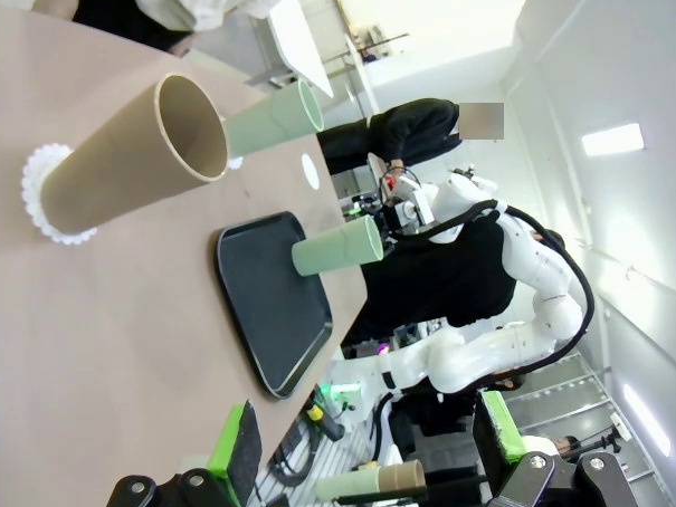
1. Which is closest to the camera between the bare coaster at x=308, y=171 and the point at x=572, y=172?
The bare coaster at x=308, y=171
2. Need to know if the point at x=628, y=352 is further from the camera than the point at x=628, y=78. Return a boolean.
True
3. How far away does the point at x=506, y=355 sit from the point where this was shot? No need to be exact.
975 millimeters
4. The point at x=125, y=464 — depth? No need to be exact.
289 millimeters
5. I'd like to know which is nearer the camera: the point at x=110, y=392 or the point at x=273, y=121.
The point at x=110, y=392
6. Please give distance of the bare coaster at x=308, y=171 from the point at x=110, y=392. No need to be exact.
816 millimeters
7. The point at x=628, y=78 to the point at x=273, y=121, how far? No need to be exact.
3000 millimeters
